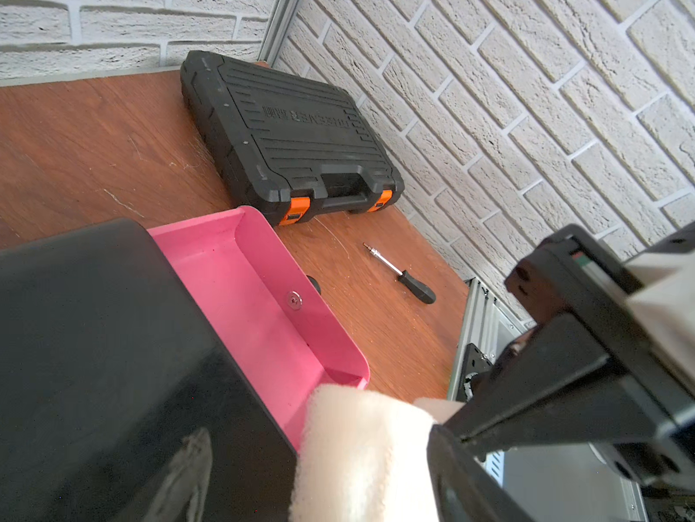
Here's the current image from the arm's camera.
forward distance from the fingertips along the approach axis to the orange latch at column 300, row 203 ... 35.5cm
forward distance from the fingertips along the approach axis to the black tool case at column 300, row 158 ... 40.6cm
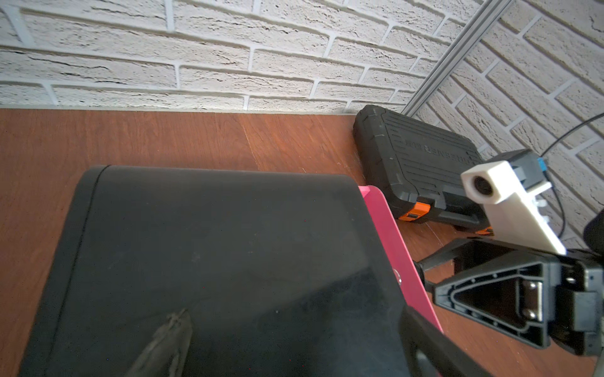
forward distance from the fingertips along the approach axis to the orange latch at column 420, row 208 ... 28.4cm
